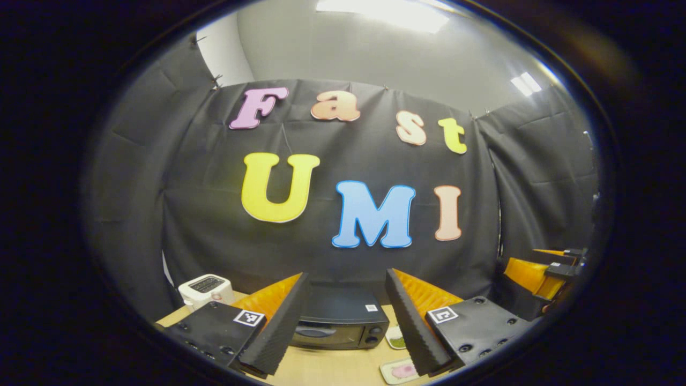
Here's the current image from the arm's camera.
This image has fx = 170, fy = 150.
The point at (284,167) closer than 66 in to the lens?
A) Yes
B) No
A)
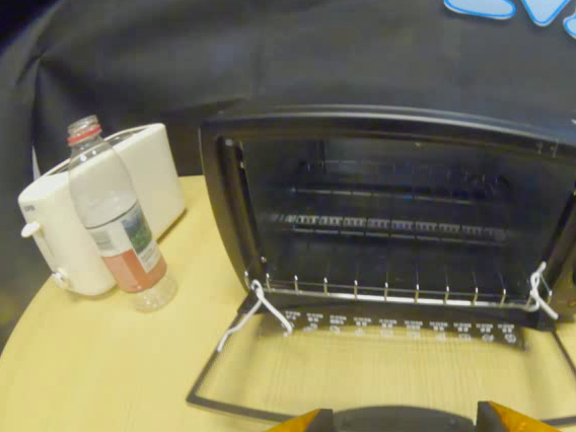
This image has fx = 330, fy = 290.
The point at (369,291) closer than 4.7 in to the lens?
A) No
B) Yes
A)
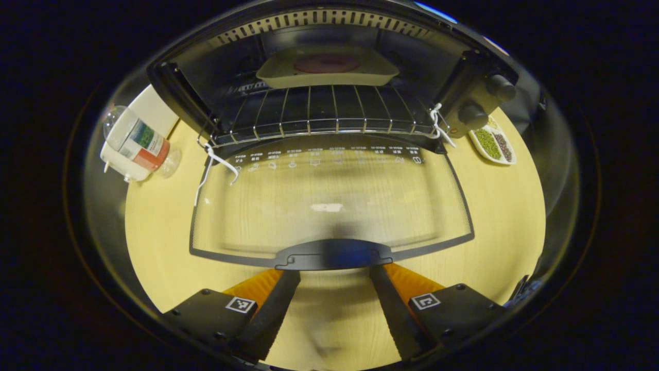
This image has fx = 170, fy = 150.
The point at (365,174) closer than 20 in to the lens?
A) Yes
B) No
A)
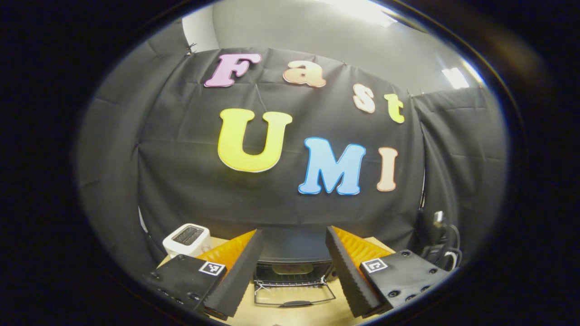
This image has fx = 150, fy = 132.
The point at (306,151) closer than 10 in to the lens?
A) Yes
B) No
B)
